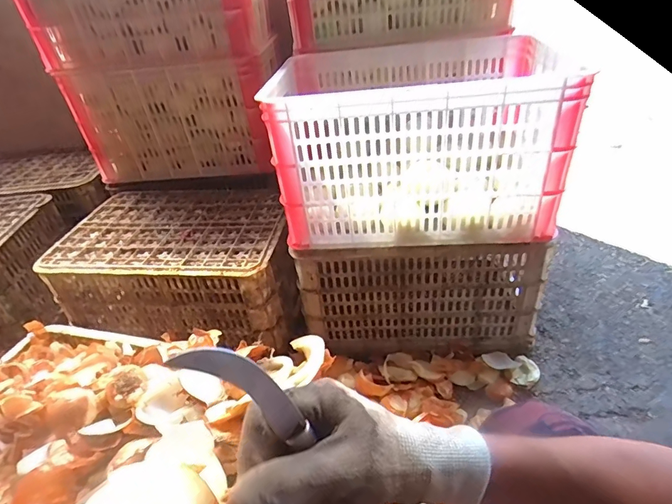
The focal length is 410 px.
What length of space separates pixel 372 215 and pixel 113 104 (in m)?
0.738

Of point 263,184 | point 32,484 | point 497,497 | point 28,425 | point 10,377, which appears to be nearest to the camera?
point 497,497

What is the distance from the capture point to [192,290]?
0.857 metres

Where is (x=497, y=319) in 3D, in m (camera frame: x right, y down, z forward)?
(0.353, 0.147, 0.900)

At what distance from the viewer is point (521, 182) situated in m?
0.707

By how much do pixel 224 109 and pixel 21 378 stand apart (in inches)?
28.29

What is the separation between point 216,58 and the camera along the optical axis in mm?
950

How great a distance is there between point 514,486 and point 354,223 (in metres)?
0.552

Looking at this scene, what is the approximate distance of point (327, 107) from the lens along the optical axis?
2.086ft

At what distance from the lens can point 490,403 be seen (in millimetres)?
844

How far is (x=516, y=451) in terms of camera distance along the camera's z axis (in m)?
0.268

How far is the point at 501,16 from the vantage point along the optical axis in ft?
2.926

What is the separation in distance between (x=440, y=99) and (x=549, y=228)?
0.327 metres

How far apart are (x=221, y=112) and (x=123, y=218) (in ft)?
1.177

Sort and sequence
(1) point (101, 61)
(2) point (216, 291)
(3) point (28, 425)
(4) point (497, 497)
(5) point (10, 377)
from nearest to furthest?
(4) point (497, 497) < (3) point (28, 425) < (5) point (10, 377) < (2) point (216, 291) < (1) point (101, 61)

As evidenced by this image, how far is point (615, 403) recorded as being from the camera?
820 mm

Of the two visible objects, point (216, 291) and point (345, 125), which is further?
point (216, 291)

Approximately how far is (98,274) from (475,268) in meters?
0.771

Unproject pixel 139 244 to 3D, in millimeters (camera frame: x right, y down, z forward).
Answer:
(-439, -17, 921)

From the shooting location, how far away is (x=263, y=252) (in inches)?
33.05

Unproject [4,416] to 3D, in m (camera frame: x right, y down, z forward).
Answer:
(-0.410, 0.203, 0.509)

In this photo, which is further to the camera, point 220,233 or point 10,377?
point 220,233

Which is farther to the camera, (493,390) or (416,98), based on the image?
(493,390)
